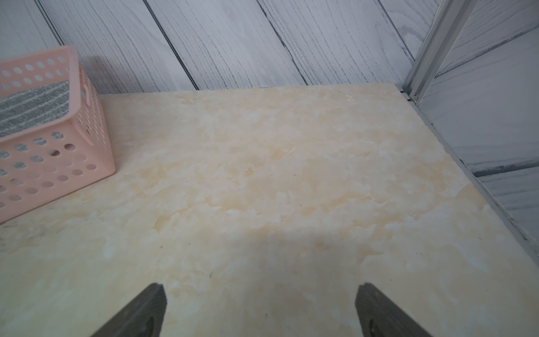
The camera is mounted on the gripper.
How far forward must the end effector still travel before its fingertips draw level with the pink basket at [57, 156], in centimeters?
13.0
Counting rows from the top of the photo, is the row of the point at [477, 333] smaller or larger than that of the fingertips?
larger
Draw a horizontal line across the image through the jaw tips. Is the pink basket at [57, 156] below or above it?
above
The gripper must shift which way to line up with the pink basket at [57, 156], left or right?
left
